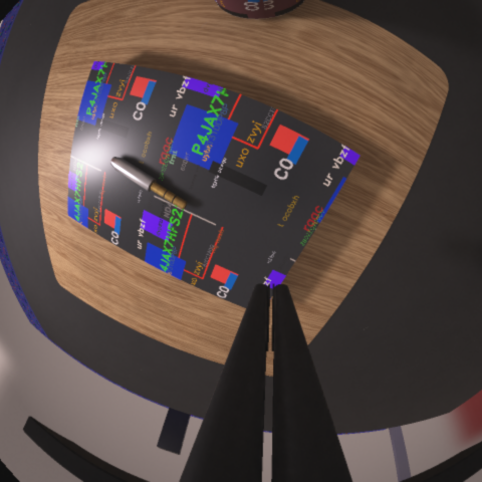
Question: If I wanted my jaws lined up with the plug, how far would I slide sideways, in cm?
Answer: 8.7 cm left

Question: What offset, measured in the gripper's frame, separates the fingertips from the book, in cm?
Answer: 4.0 cm left, 4.5 cm up, 7.0 cm forward

Question: to get to pixel 147,101, which way does the gripper go and how far on each axis
In cm, please.
Answer: 8.7 cm left, 9.6 cm up, 7.2 cm forward

Question: sideways and vertical correction to aim the gripper at pixel 180,64, in cm?
Answer: 7.3 cm left, 13.0 cm up

Question: which way in the cam pic up or down so the jaws face the plug
Answer: up

Question: How far left/right must the TCP travel to sit in line with pixel 452,266, in cm?
Answer: 21.0 cm right

Question: What's the depth to the plug, in cm?
Answer: about 12.7 cm

Question: Along the tool's pointing axis, how far past the tip is pixel 180,64, in cm?
Answer: about 9.9 cm

